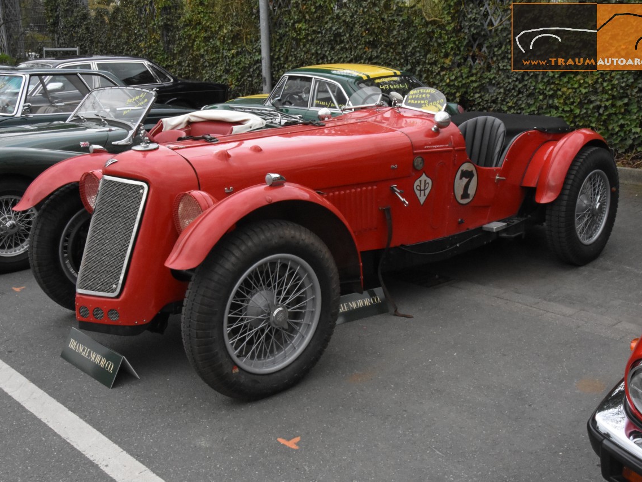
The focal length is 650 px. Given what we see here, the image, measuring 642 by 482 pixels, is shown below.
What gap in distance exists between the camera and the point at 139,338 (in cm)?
423

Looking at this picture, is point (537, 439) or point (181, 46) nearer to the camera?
point (537, 439)

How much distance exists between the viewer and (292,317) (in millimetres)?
3721

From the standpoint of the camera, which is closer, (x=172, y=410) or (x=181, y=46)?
(x=172, y=410)

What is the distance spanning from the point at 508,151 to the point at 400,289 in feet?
4.37

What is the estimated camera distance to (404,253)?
4.48m

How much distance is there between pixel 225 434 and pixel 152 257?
0.99 meters

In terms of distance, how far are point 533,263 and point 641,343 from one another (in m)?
3.29

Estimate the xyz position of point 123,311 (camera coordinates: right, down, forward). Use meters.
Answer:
(-1.05, 0.37, 3.44)

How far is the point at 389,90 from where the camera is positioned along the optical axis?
8.22 meters

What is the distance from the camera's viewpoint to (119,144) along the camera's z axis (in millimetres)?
5445

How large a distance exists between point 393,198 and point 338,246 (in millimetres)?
649

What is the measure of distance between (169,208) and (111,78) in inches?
214

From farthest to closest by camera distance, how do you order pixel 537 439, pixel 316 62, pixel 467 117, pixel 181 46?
pixel 181 46 → pixel 316 62 → pixel 467 117 → pixel 537 439

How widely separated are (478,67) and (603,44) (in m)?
1.78

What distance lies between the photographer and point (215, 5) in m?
13.6

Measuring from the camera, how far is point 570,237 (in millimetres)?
5086

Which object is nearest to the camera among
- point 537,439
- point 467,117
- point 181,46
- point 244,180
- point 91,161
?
point 537,439

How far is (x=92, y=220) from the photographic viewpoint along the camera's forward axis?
11.9 ft

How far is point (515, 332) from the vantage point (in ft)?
13.7

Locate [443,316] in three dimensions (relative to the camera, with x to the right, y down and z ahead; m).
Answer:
(0.84, 0.52, 4.46)

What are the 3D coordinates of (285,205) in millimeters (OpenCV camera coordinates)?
(-196, -196, 3635)
